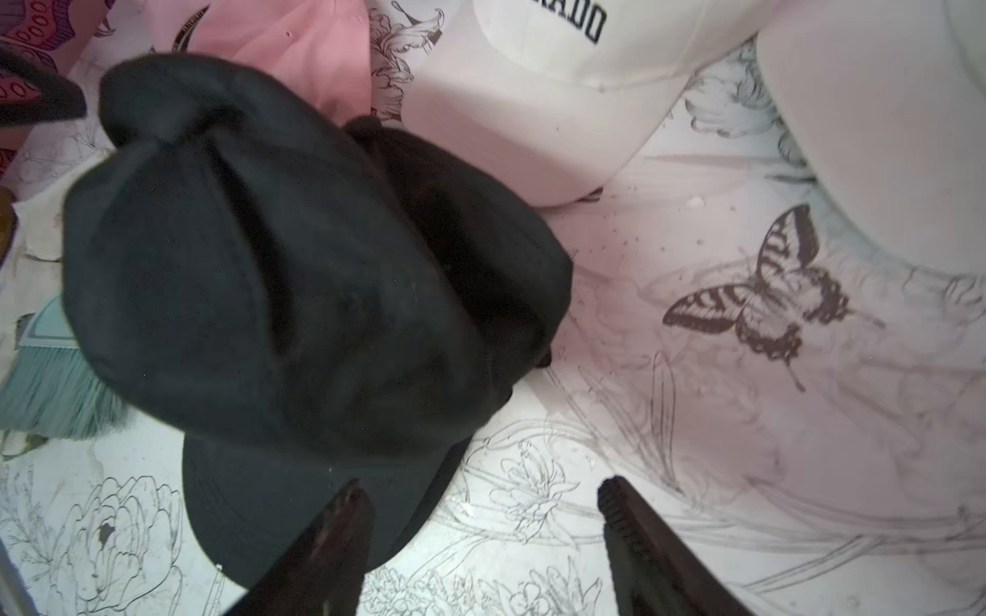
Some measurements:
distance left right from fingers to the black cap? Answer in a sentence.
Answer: To be in line with the black cap, the fingertips should slide 0.052 m to the left.
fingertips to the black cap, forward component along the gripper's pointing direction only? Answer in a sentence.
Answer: The forward distance from the fingertips along the gripper's axis to the black cap is 0.032 m.
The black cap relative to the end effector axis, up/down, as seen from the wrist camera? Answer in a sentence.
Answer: For the arm to point straight at the black cap, its up/down shift in the gripper's own frame is 0.042 m up.
